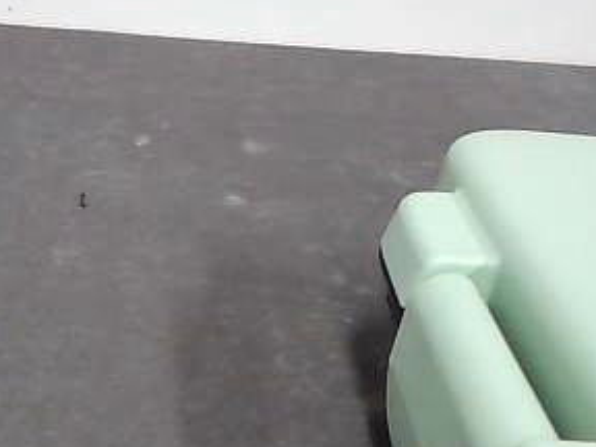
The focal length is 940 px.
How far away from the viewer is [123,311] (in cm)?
37.3

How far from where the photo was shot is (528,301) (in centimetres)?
26.4

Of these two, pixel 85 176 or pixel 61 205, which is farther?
pixel 85 176

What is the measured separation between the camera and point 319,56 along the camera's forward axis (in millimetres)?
701

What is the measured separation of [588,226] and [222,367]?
13.8 centimetres

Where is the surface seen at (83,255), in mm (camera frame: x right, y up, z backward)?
(-94, -14, -407)

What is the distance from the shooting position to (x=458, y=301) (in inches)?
10.68

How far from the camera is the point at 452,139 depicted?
58.9 centimetres

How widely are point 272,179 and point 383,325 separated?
14.1 centimetres

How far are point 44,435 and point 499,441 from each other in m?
0.15

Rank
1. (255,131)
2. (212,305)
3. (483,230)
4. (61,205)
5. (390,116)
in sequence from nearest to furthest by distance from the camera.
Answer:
(483,230) < (212,305) < (61,205) < (255,131) < (390,116)

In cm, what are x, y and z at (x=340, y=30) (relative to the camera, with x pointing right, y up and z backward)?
(3.1, 14.4, -72.8)

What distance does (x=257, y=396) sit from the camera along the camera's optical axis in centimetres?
33.6

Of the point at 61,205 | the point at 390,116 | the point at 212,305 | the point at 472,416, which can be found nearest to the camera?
the point at 472,416

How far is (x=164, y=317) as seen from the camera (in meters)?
0.37

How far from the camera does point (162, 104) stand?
0.58m

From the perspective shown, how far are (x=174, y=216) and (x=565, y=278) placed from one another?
231 mm

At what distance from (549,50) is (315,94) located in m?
0.23

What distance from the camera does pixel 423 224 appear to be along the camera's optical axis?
0.992 ft

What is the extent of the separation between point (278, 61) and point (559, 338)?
0.47 meters

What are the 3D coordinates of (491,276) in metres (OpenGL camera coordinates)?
(0.057, -0.016, -0.283)

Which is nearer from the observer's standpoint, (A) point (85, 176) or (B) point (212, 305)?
(B) point (212, 305)

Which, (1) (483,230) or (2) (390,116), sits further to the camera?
(2) (390,116)
